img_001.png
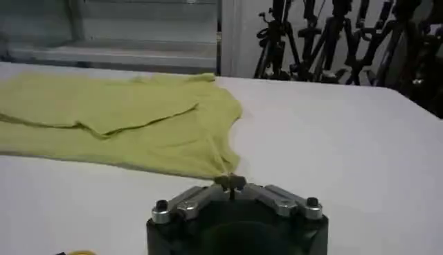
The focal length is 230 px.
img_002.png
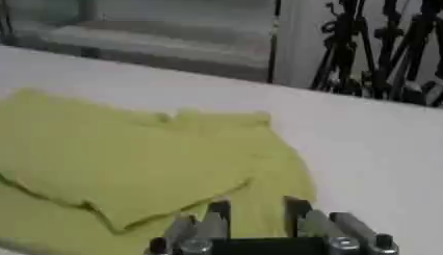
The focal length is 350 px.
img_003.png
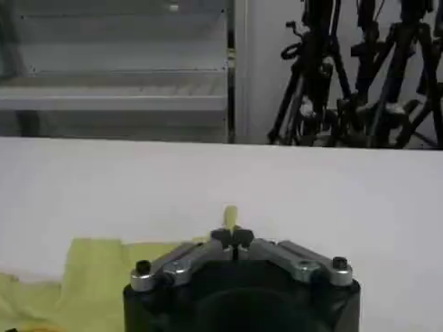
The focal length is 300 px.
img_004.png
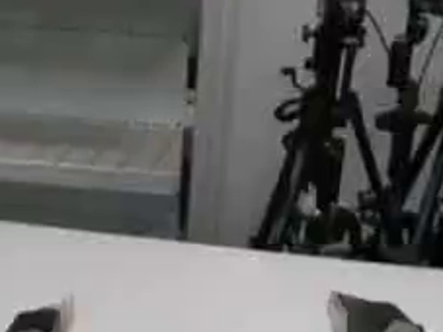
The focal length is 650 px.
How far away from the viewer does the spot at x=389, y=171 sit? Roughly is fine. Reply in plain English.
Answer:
The spot at x=389, y=171 sits about 49 in away.
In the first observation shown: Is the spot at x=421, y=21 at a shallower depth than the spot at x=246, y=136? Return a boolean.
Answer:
False
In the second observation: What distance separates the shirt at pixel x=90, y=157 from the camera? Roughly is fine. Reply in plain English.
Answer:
It's 17 in away.
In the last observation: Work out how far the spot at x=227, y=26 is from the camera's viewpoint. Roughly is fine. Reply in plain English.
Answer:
It's 58 in away.
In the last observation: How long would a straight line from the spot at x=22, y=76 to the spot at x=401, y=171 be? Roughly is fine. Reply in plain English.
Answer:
I'd say 34 in.
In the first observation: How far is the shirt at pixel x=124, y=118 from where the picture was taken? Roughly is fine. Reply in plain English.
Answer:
Approximately 14 in.
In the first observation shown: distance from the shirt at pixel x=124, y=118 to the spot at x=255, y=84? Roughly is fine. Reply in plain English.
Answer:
12 in
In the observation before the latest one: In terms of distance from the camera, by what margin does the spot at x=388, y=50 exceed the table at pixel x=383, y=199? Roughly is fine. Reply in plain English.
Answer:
23 in more distance.
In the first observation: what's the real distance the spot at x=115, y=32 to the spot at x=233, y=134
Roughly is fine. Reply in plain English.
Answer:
I get 54 in.
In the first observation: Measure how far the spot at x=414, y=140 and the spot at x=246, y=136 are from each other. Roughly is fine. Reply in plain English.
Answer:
It's about 9 in.
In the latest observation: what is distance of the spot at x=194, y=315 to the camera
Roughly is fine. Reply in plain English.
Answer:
The camera is 21 in from the spot at x=194, y=315.
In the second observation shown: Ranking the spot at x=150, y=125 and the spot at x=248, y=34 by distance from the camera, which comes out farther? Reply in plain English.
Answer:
The spot at x=248, y=34, it's more distant.
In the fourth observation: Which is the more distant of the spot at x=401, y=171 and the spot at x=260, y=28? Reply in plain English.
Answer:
Farther: the spot at x=260, y=28
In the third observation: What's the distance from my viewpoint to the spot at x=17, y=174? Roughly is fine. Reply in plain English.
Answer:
Maybe 14 in.
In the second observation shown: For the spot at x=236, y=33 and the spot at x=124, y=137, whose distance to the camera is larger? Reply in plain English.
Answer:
The spot at x=236, y=33 is further.
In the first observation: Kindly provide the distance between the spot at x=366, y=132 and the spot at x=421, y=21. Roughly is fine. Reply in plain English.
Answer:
Around 36 in.
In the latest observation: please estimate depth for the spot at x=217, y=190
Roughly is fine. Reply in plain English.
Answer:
The camera is 63 in from the spot at x=217, y=190.
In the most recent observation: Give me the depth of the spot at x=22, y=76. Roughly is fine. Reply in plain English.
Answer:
Estimated at 59 in.
